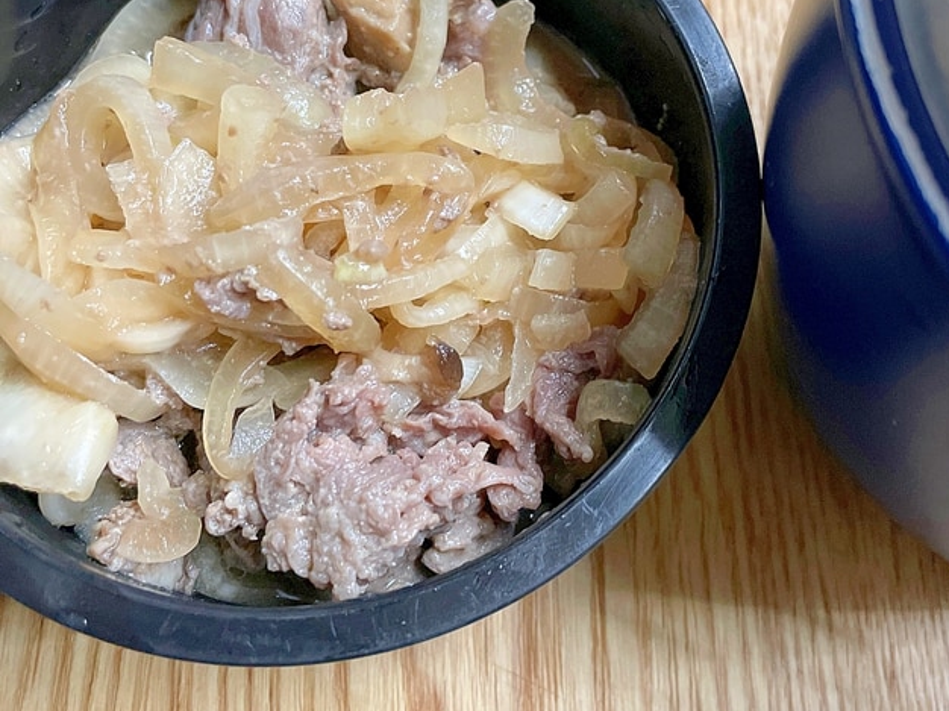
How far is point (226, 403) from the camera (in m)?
0.171
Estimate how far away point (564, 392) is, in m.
0.177
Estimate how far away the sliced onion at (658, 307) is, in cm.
17.5
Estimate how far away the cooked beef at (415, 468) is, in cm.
16.6
